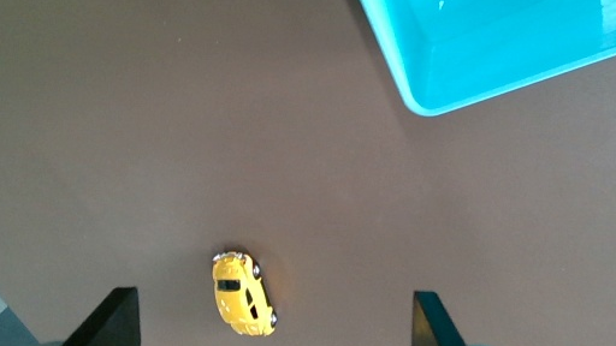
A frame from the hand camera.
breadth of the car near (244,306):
49 millimetres
